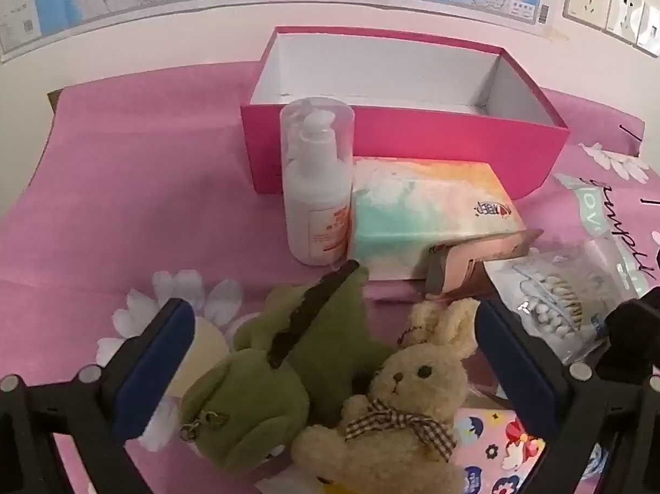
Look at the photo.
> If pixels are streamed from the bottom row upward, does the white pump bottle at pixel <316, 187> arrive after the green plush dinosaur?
Yes
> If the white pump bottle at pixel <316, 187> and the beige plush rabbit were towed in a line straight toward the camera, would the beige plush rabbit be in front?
Yes
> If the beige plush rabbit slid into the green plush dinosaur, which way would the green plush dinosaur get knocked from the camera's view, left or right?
Left
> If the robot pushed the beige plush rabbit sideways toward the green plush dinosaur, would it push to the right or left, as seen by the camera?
Left
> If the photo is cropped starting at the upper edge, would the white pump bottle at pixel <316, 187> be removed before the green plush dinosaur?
Yes
